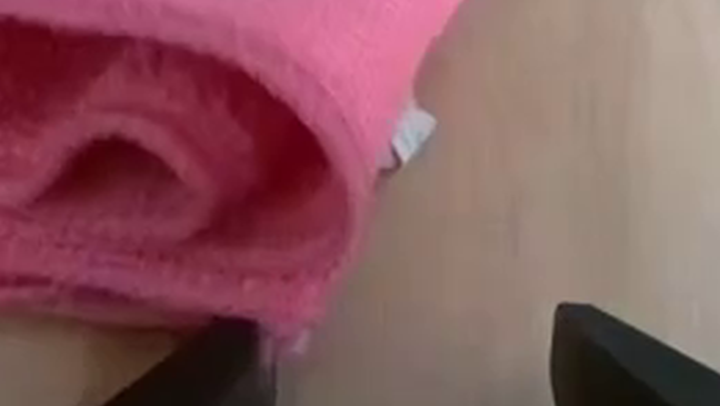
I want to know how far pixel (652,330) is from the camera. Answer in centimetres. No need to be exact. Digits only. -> 12
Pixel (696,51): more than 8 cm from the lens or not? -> Yes.
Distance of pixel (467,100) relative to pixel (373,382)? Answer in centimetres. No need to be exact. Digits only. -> 5
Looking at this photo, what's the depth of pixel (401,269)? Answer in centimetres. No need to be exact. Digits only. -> 12
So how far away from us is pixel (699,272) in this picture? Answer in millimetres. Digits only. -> 129
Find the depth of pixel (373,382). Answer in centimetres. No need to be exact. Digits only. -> 11
